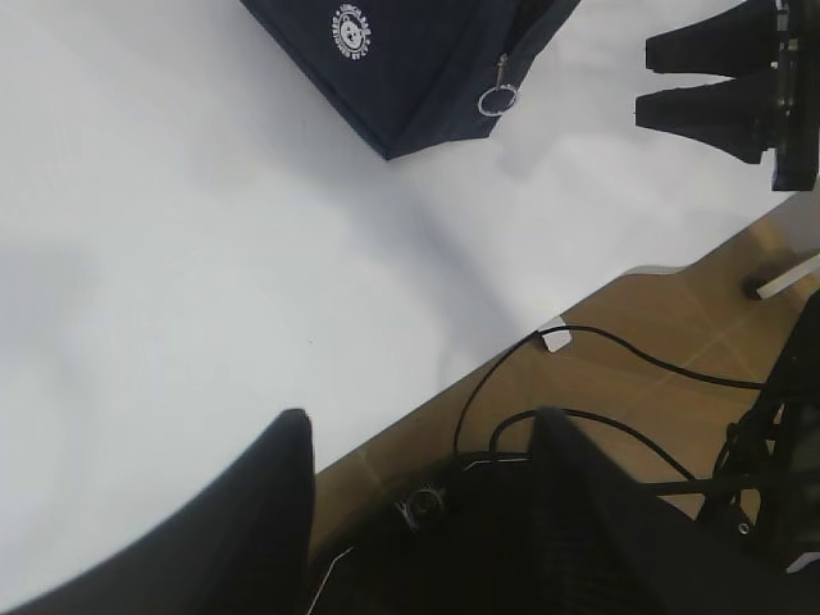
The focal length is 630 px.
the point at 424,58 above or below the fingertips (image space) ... Above
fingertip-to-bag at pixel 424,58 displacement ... Right: 0.004 m; up: 0.064 m; forward: 0.319 m
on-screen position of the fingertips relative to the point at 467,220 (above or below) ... Below
